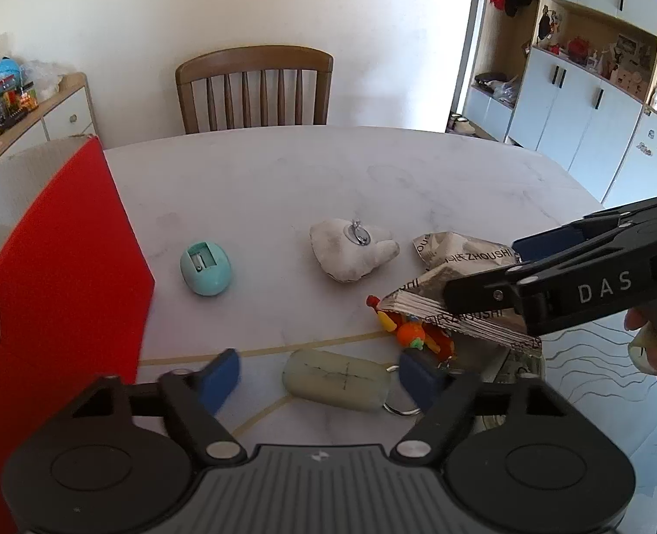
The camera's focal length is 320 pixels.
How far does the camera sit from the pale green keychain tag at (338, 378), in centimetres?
The camera is 14.4 centimetres from the pale green keychain tag at (338, 378).
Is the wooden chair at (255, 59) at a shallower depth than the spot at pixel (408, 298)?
No
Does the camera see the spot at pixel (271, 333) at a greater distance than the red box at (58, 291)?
Yes
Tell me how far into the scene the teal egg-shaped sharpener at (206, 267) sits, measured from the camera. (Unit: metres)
I'd estimate 0.183 metres.
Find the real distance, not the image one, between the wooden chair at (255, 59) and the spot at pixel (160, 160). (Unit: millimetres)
approx 658 millimetres
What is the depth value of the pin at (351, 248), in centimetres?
I'd estimate 19.5 centimetres.
